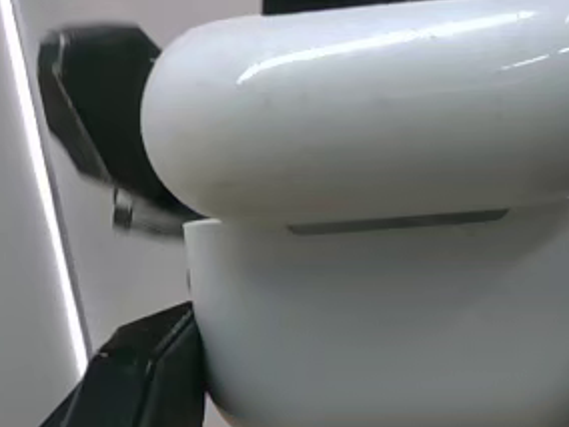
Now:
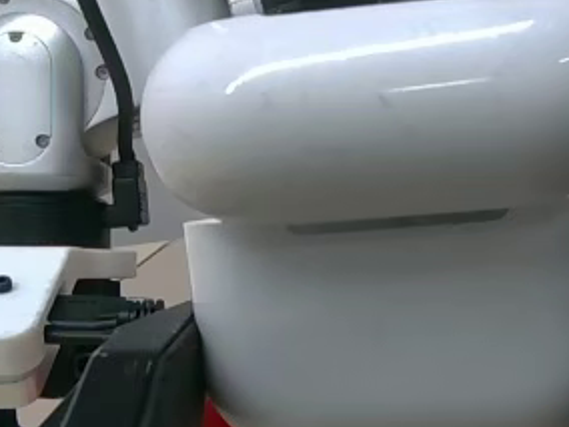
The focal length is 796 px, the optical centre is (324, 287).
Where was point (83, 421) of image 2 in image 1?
on the gripper
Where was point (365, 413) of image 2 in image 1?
moved
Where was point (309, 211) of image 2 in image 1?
on the gripper
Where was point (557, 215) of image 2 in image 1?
on the gripper
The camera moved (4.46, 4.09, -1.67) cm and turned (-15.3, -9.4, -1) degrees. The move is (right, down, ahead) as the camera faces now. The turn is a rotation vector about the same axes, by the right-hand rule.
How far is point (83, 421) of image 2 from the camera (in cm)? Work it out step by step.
Same point in image 1: it moves with the camera, so can't triangulate
Depth by eye ≈ 7.0 cm
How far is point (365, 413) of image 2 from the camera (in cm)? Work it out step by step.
Same point in image 1: it moved, so can't triangulate
Depth by eye ≈ 8.9 cm
